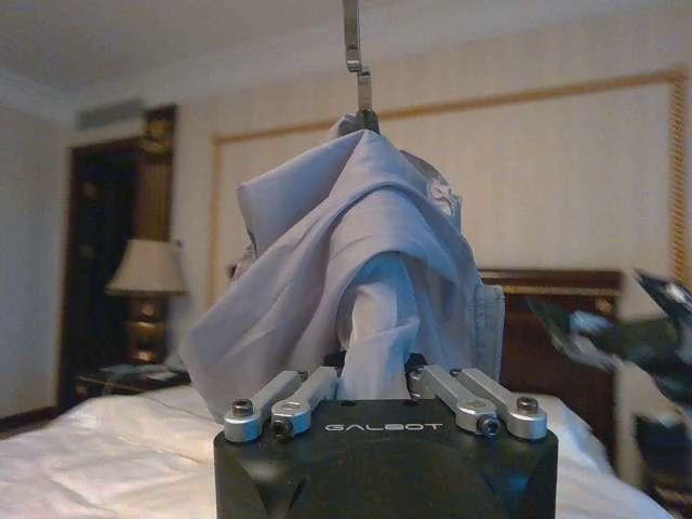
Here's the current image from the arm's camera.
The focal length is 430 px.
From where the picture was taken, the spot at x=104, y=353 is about 3.30 metres away.
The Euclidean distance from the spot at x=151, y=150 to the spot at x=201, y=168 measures 0.47 metres.
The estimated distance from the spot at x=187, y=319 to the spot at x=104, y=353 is 1.10 metres.
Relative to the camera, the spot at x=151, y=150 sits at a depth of 2.90 metres.
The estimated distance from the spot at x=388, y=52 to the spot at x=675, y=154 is 1.38 metres.
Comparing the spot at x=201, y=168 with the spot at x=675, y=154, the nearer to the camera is the spot at x=675, y=154.
